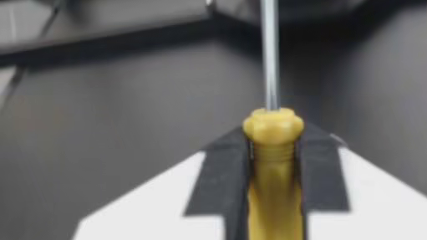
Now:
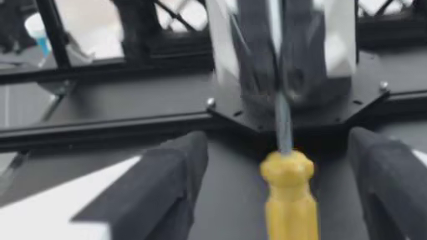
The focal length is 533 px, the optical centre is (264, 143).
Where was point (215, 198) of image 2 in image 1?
[221, 97]
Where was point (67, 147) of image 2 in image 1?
[66, 60]
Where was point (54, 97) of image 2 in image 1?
[49, 12]
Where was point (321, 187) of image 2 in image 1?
[331, 78]
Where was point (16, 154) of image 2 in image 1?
[16, 70]
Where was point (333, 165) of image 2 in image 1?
[344, 54]
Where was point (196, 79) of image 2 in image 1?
out of view
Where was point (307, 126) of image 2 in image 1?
[313, 16]
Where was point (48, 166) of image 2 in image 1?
[49, 80]
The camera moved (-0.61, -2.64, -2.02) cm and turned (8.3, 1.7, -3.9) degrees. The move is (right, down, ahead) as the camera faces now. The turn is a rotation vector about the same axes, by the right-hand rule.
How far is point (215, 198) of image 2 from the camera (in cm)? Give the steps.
Same point in image 1: (221, 97)
Lens distortion: small
With the camera's turn undone = (221, 97) rotated by (-8.3, -1.7, 3.9) degrees = (206, 171)
Parallax in y = 171 - 198 = -27 px
Pixels from centre = 171 - 143 = 28 px
Depth = (focal length × move down - pixels from centre × move ahead) / parallax = (533 × (-2.64) - 28 × (-2.02)) / (-27) = (-1407.12 - (-56.56)) / (-27) = -1350.56 / (-27) = 50.0 cm
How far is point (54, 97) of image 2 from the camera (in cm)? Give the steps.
Same point in image 1: (49, 12)
Lens distortion: small
With the camera's turn undone = (49, 12) rotated by (-8.3, -1.7, 3.9) degrees = (43, 76)
Parallax in y = 76 - 97 = -21 px
Pixels from centre = 76 - 143 = -67 px
Depth = (focal length × move down - pixels from centre × move ahead) / parallax = (533 × (-2.64) - (-67) × (-2.02)) / (-21) = (-1407.12 - 135.34) / (-21) = -1542.46 / (-21) = 73.5 cm
